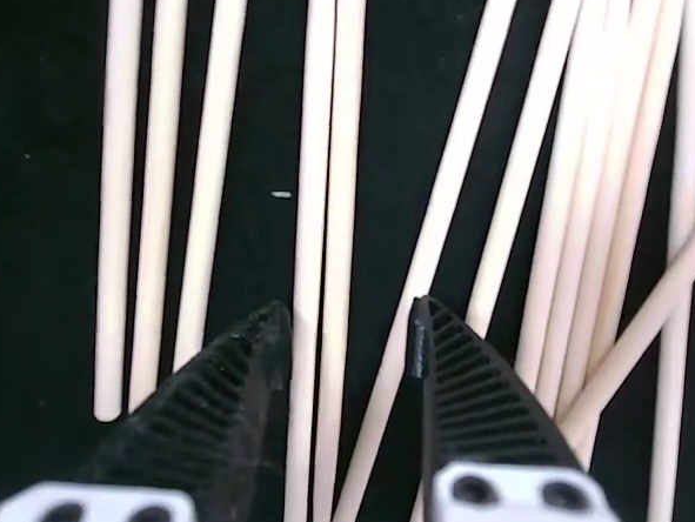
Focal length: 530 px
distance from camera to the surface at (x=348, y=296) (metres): 0.127
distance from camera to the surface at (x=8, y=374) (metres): 0.127
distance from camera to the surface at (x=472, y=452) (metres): 0.086
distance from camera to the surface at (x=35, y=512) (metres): 0.071
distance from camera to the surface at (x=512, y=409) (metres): 0.094
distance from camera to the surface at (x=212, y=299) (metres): 0.126
